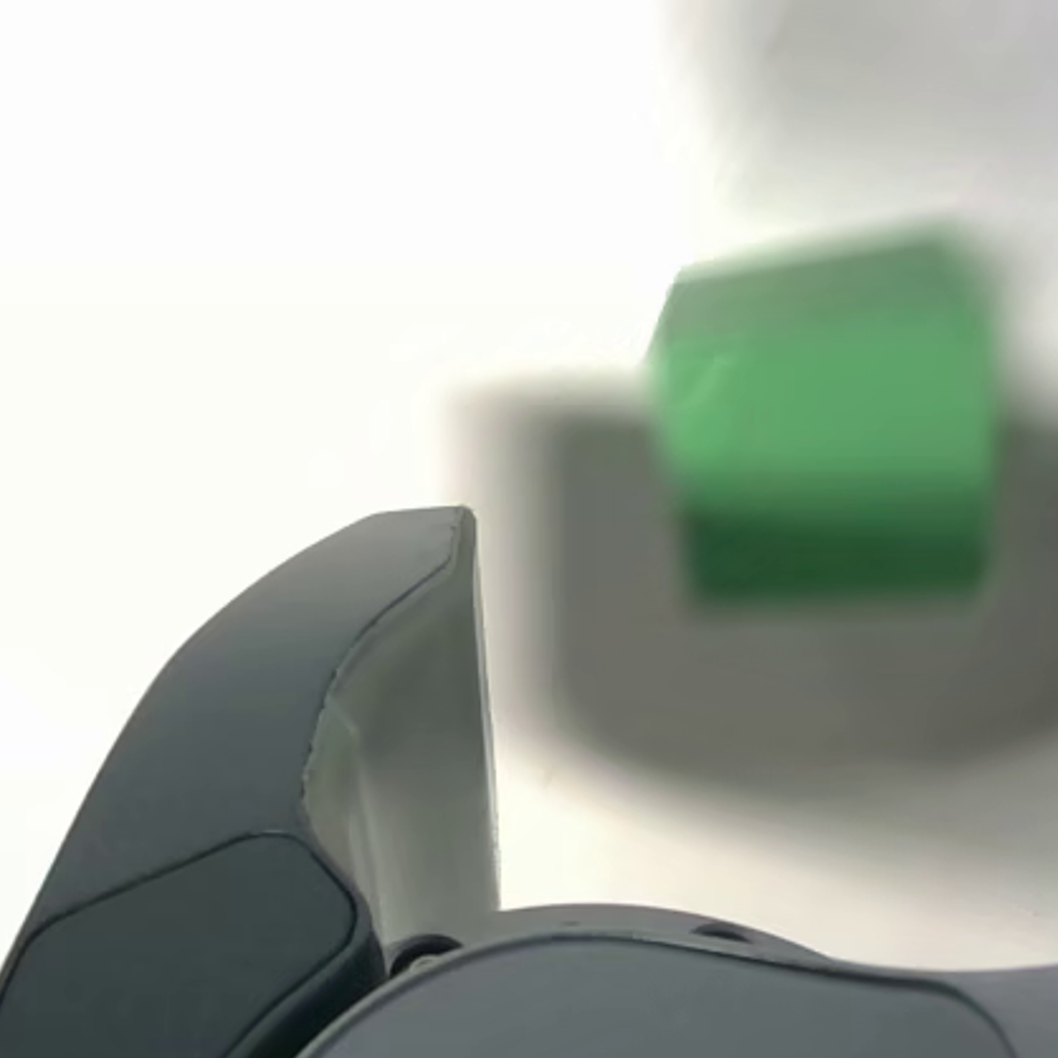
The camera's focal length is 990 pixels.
Report the depth value at the green cube near 828,429. In centimetres, please. Round it. Spell it out.
Twelve centimetres.
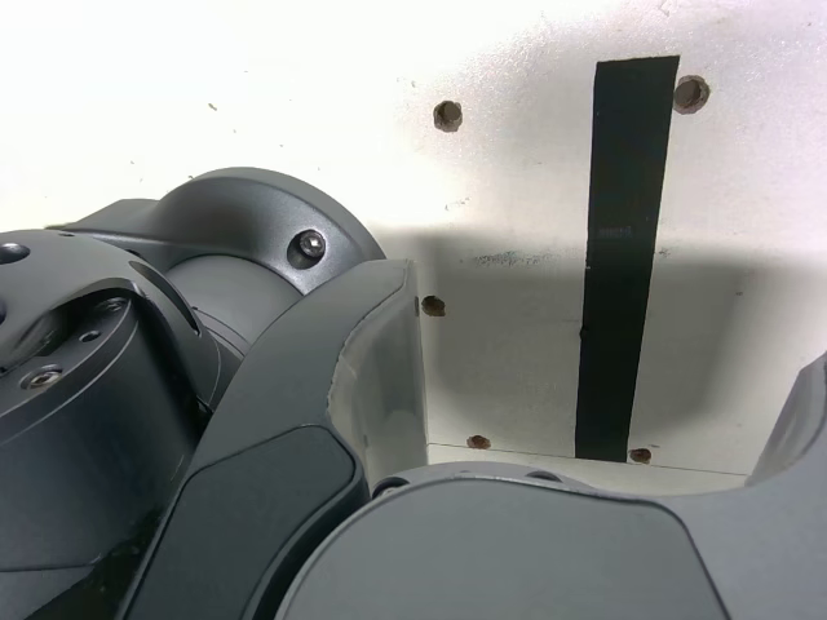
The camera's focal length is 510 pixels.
Report the depth value at the narrow black strip near 633,89. In centimetres, please. Round it. Spell it out.
Thirteen centimetres.
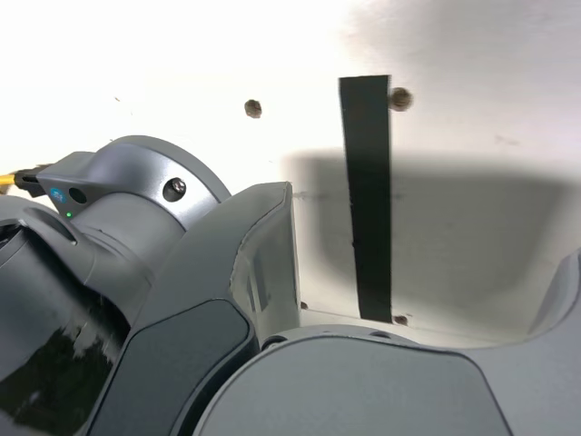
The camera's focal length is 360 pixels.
Report the depth value at the narrow black strip near 364,94. In centimetres, please. Round it. Spell it out.
Fourteen centimetres.
